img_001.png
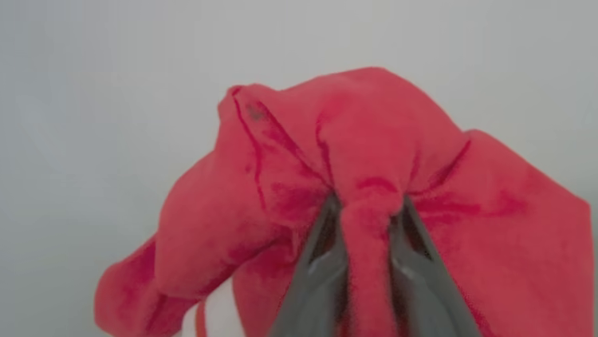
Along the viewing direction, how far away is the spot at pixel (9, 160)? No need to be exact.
From the lens, the spot at pixel (9, 160) is about 0.55 m away.
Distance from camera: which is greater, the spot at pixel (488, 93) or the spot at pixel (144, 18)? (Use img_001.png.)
As for the spot at pixel (488, 93) and the spot at pixel (144, 18), the farther away is the spot at pixel (144, 18).
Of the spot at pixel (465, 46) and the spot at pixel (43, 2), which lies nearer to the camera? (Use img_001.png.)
Looking at the spot at pixel (465, 46) and the spot at pixel (43, 2), what sits nearer the lens is the spot at pixel (465, 46).
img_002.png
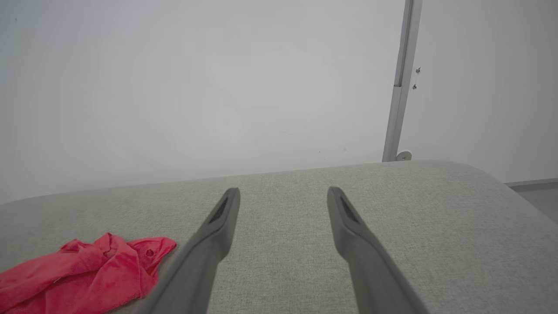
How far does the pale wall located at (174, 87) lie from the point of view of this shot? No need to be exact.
The photo places the pale wall located at (174, 87) at a depth of 0.48 m.
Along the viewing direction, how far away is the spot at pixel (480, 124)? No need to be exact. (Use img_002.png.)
The distance between the lens and the spot at pixel (480, 124) is 0.60 m.
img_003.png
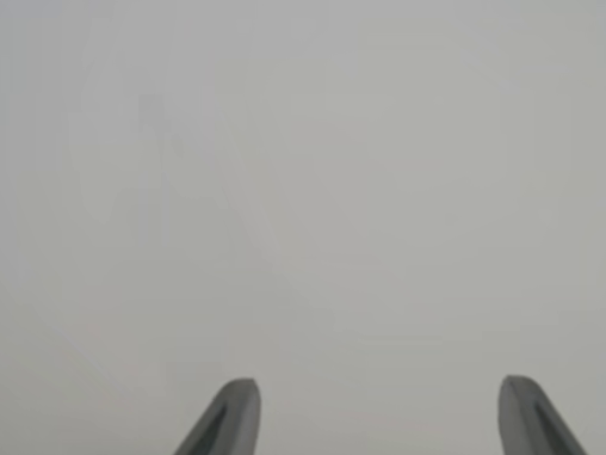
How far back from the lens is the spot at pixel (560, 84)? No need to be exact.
The spot at pixel (560, 84) appears at a camera distance of 0.42 m.
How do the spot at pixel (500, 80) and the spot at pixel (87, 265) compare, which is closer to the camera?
Between the spot at pixel (500, 80) and the spot at pixel (87, 265), the one closer to the camera is the spot at pixel (500, 80).
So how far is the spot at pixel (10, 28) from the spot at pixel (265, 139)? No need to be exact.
Taking depth into account, the spot at pixel (10, 28) and the spot at pixel (265, 139) are 0.31 m apart.
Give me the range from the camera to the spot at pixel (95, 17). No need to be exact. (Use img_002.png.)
The camera sees the spot at pixel (95, 17) at a depth of 0.41 m.
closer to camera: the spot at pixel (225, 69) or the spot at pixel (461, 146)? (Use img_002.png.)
Between the spot at pixel (461, 146) and the spot at pixel (225, 69), the nearer to the camera turns out to be the spot at pixel (225, 69).
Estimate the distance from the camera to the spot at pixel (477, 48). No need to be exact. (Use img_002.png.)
The spot at pixel (477, 48) appears at a camera distance of 0.51 m.
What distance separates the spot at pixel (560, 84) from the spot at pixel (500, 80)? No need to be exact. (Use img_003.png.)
The actual distance between the spot at pixel (560, 84) and the spot at pixel (500, 80) is close to 0.04 m.
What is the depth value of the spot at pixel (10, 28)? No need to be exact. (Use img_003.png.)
Relative to the camera, the spot at pixel (10, 28) sits at a depth of 0.65 m.
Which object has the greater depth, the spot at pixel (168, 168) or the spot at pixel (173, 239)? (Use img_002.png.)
Checking the spot at pixel (168, 168) against the spot at pixel (173, 239), the farther from the camera turns out to be the spot at pixel (168, 168).
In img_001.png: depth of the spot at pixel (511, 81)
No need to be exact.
From where the picture was taken, the spot at pixel (511, 81) is about 0.41 m away.
